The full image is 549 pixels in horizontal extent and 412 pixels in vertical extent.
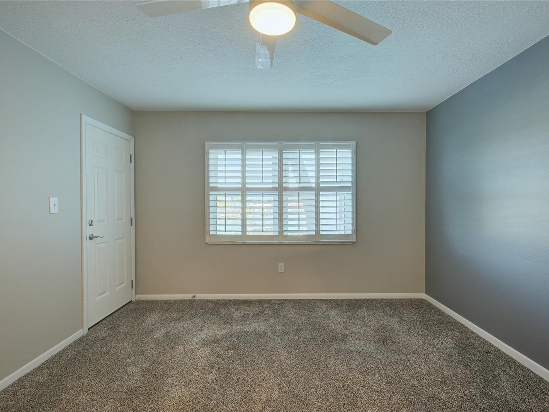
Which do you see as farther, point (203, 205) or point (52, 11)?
point (203, 205)

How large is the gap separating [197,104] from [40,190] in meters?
1.79

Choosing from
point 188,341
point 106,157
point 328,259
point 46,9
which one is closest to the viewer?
point 46,9

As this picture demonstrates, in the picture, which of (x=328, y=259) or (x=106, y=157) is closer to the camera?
(x=106, y=157)

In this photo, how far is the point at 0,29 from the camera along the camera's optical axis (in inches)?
72.8

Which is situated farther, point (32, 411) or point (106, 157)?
point (106, 157)

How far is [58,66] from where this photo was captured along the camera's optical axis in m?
2.33

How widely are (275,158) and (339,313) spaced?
2.02m

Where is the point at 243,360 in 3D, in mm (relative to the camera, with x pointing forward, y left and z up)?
(2170, 249, -1240)

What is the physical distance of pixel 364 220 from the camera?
349cm

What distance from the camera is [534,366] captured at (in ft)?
6.47

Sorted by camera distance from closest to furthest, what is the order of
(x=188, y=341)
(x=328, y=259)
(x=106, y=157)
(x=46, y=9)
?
1. (x=46, y=9)
2. (x=188, y=341)
3. (x=106, y=157)
4. (x=328, y=259)

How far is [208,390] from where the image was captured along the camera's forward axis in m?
1.83

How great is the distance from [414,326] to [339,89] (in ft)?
8.34

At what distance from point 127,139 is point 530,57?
3.97 metres

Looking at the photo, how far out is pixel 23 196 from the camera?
6.62ft

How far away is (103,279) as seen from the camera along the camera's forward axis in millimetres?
2915

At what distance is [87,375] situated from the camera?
2.01 m

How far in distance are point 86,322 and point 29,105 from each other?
1974mm

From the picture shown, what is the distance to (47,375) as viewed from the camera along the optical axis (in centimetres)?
202

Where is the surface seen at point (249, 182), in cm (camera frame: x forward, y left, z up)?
(346, 32, 30)

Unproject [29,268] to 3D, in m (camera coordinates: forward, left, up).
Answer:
(2.07, 1.85, -0.47)

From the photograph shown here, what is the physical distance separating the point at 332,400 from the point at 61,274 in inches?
94.3
